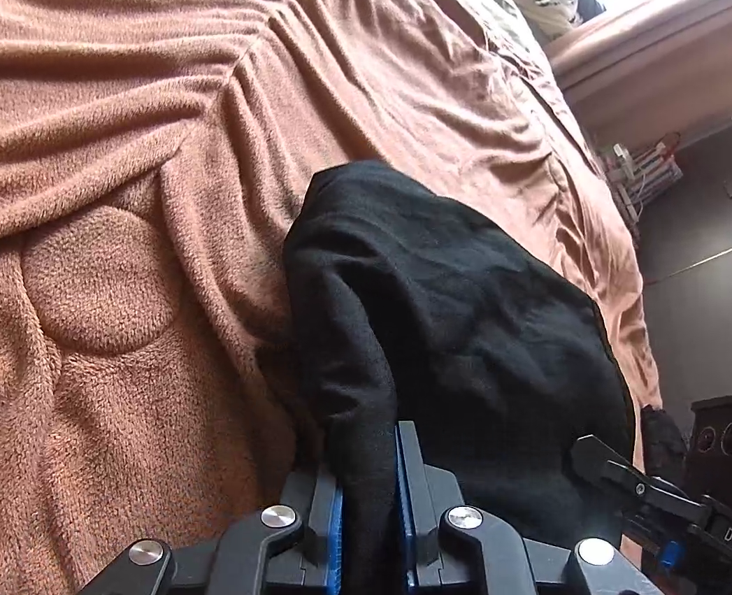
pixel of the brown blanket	(48, 151)
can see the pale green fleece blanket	NO
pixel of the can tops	no can tops in this image
